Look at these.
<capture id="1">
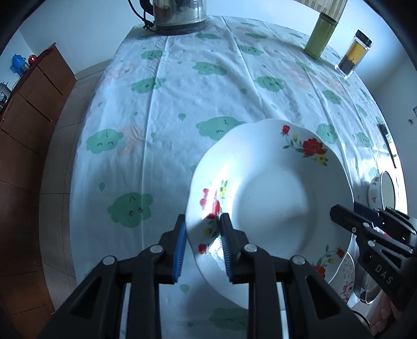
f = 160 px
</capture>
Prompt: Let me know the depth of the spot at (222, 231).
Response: approximately 10.7 centimeters

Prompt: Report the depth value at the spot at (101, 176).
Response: approximately 19.6 centimeters

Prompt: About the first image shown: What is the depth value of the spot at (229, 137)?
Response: approximately 12.9 centimeters

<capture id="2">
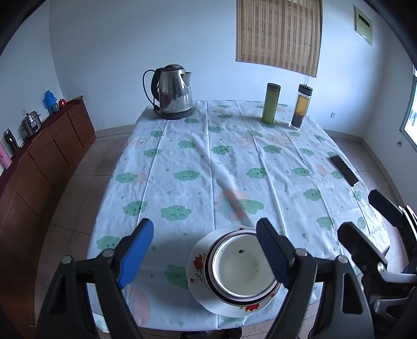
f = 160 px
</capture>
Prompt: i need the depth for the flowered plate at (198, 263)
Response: approximately 25.5 centimeters

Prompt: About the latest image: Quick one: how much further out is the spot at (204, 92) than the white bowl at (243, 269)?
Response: approximately 155.0 centimeters

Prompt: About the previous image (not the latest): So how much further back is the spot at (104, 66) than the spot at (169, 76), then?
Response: approximately 112.3 centimeters

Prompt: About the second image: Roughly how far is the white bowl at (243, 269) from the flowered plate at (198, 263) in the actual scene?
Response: approximately 8.2 centimeters

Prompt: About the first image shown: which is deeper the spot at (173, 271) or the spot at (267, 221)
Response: the spot at (267, 221)

